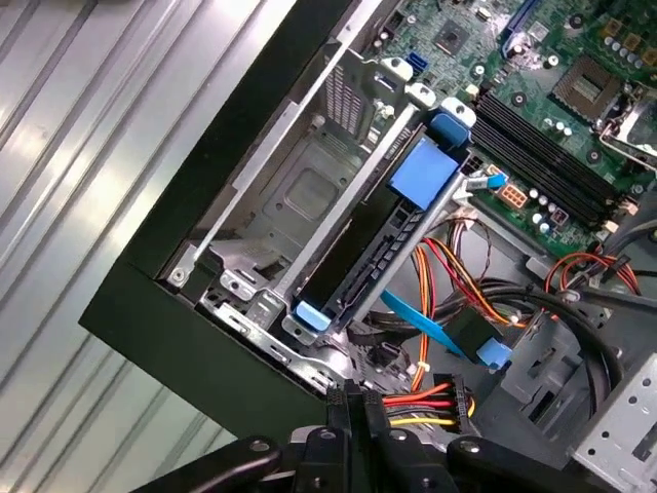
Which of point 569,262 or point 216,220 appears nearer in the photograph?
point 216,220

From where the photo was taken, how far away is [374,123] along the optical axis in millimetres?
259

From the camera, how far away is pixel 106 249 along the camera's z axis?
348 mm

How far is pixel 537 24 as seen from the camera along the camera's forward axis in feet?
1.03

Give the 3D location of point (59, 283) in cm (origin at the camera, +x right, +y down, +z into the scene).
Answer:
(-23.4, 2.8, 35.0)

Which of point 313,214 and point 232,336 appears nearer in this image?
point 232,336

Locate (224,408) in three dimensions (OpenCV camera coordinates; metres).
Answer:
(-0.045, 0.067, 0.175)

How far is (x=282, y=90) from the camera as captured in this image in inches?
6.57

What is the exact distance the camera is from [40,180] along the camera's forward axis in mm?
344

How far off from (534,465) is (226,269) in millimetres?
138

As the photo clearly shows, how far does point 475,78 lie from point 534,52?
5.0 centimetres

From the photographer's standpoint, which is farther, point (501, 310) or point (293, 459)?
point (501, 310)

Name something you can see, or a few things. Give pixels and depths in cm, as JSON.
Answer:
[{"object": "power connector", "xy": [443, 395], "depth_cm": 16.7}, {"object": "disk", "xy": [361, 257], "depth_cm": 18.9}]

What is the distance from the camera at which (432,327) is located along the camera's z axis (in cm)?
22.4

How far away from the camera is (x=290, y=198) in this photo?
1.106 feet

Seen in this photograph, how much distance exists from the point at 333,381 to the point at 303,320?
29 mm

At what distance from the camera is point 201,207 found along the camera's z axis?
0.556 feet

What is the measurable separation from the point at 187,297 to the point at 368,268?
8.2 cm
